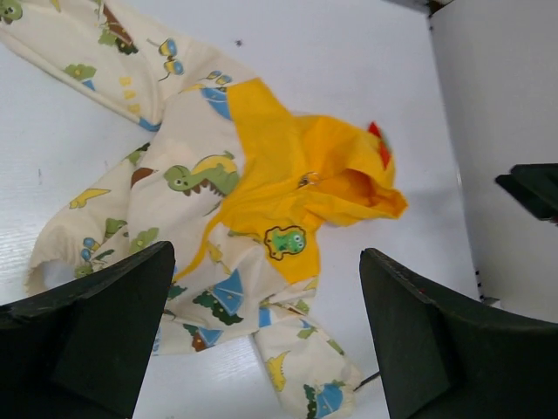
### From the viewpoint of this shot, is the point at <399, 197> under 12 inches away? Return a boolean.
false

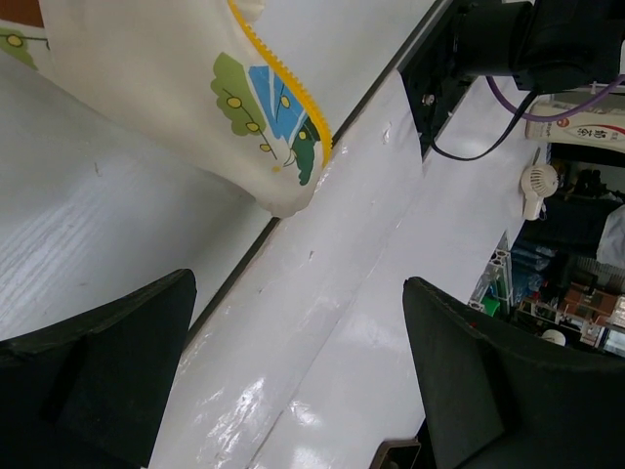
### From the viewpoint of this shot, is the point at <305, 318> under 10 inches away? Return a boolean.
false

